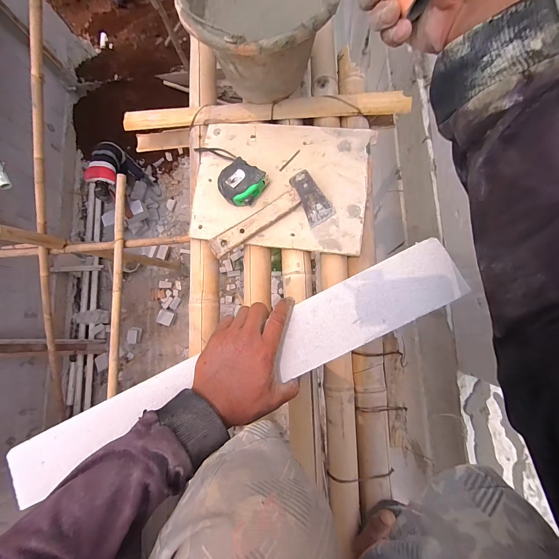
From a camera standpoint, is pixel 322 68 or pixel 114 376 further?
pixel 114 376

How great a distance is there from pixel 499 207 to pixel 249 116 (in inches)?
20.06

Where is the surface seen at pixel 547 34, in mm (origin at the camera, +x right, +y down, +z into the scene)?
(170, -156, 187)

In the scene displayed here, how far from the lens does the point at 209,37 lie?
1.399 feet

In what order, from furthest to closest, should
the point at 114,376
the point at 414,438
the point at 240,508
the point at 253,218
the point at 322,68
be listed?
the point at 114,376
the point at 414,438
the point at 322,68
the point at 253,218
the point at 240,508

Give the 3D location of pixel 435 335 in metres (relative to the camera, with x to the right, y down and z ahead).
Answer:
(0.368, 0.132, 0.703)

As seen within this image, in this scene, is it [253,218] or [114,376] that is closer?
[253,218]

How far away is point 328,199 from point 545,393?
1.391 ft

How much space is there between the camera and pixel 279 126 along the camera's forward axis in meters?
0.577

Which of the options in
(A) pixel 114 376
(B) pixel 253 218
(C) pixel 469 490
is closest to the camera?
(C) pixel 469 490

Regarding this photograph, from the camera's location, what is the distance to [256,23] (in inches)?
19.18

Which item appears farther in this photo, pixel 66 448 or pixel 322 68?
pixel 322 68

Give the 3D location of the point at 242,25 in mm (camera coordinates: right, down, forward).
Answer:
(-64, -432, 486)

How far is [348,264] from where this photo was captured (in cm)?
56.6

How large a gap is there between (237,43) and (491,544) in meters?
0.589

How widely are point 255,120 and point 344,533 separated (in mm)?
772

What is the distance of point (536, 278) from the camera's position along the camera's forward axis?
0.211 metres

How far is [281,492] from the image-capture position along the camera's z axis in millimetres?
201

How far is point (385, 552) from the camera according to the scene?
24.1 centimetres

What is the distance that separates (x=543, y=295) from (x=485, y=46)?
175mm

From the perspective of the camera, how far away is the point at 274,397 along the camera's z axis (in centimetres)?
31.6

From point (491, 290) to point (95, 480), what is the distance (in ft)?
1.180

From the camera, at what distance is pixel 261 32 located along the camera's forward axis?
0.485m
